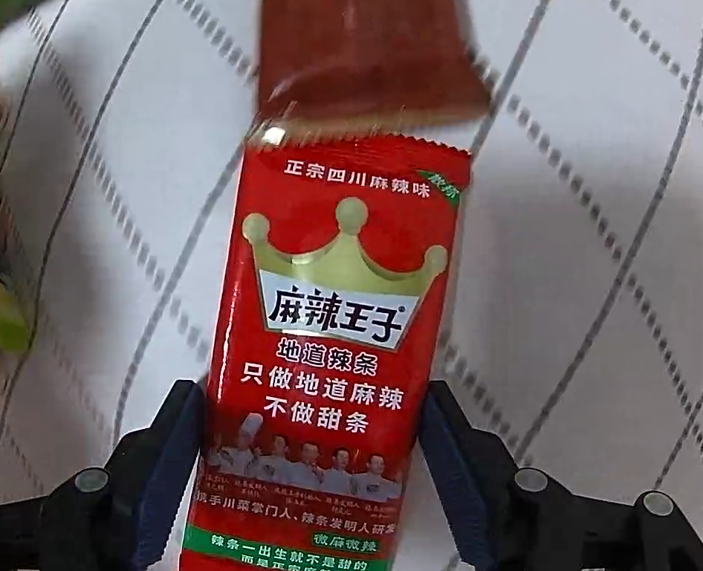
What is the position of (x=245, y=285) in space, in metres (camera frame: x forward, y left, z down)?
(0.096, 0.022, 0.000)

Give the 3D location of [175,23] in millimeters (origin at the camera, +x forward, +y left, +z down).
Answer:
(127, 56, -86)

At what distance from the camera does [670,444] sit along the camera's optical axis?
100mm

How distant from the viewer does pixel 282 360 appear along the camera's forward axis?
9.6cm

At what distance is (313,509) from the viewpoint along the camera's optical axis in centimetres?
9.4

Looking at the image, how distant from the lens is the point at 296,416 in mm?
96

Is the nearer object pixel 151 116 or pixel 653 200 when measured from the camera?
pixel 653 200

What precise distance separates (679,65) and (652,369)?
83 millimetres

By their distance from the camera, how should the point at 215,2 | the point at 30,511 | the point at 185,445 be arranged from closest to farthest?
1. the point at 30,511
2. the point at 185,445
3. the point at 215,2

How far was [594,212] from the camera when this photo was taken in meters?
0.102

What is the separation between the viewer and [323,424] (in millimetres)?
96

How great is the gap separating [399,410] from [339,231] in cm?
4.0

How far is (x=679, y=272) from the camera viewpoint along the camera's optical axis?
0.099 metres

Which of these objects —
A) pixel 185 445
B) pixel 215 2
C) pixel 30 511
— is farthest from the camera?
pixel 215 2

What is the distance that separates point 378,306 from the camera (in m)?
0.096

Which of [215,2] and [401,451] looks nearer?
[401,451]

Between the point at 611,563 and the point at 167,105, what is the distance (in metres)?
0.159

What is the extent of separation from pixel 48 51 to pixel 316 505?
18.0cm

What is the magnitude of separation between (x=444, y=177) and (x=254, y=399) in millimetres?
65

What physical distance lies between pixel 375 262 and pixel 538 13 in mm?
80

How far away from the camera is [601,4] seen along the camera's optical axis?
9.7 centimetres

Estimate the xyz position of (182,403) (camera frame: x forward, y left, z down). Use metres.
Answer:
(0.093, 0.036, 0.026)

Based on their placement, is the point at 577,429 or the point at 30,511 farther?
the point at 577,429
